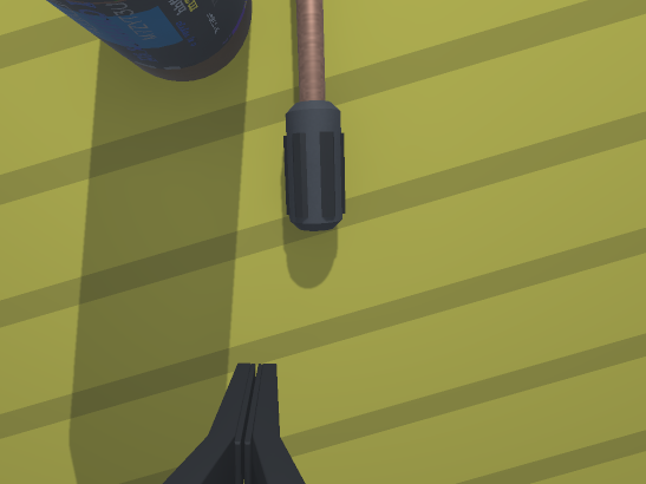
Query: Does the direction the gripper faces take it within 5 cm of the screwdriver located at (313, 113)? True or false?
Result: false
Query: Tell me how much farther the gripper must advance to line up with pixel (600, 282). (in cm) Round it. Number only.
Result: 4
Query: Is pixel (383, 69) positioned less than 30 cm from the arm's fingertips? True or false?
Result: true
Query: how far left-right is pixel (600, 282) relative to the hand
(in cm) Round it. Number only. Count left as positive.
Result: -13
